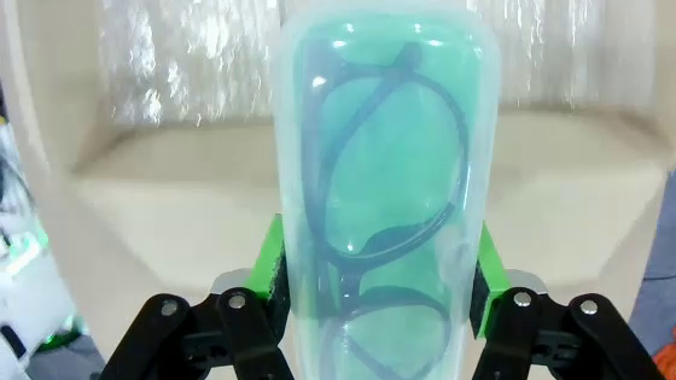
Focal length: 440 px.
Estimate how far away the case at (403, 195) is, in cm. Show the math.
Actual size ~ 6.0 cm
Endpoints: (282, 193), (486, 197)
Size in the image = sqrt((486 - 282)**2 + (197 - 193)**2) = 204 px
Depth = focal length * actual size / size in the image = 440 * 6.0 / 204 = 12.9 cm
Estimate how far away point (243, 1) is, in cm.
26.8
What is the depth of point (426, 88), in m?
0.117
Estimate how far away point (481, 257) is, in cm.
12.9
